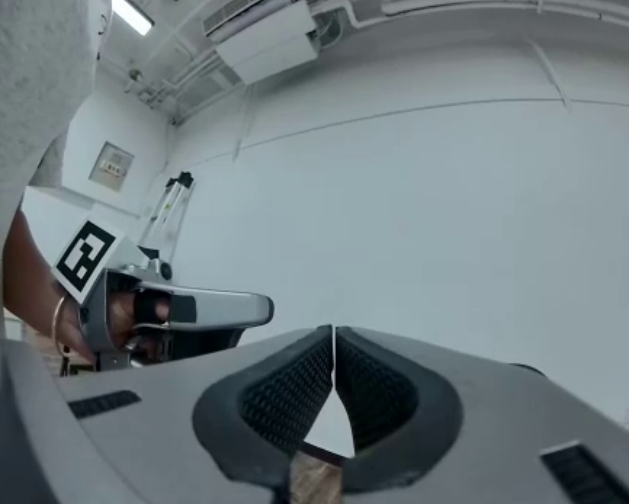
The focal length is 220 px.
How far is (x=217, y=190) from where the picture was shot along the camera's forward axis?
1.739 m

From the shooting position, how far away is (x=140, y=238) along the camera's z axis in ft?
7.233

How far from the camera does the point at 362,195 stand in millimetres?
1102

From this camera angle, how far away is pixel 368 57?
1292mm

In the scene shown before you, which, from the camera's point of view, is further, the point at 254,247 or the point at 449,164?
the point at 254,247

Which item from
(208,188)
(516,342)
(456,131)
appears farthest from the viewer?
(208,188)

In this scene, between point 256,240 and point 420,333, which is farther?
point 256,240

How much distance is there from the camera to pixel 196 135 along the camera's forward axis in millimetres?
2272

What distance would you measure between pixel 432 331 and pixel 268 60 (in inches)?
86.65

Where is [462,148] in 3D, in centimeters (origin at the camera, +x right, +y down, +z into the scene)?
(74.5, -49.8, 87.9)

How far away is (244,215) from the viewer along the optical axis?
1.500 m

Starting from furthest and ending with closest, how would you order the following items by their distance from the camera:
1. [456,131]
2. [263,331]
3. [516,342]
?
[263,331] → [456,131] → [516,342]

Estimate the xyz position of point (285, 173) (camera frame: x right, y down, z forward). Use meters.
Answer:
(-0.200, -0.520, 1.400)

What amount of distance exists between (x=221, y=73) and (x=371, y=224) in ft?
7.643

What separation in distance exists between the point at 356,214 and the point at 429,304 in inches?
21.69

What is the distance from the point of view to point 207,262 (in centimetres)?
159.7

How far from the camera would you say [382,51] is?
123.7cm

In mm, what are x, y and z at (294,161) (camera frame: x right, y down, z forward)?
(-143, -599, 1386)

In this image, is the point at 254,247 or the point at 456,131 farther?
the point at 254,247

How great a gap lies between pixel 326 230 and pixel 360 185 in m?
0.308

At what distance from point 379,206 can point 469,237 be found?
446mm

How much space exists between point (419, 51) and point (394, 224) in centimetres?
136.8

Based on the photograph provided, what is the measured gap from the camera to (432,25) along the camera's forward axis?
1.063 meters
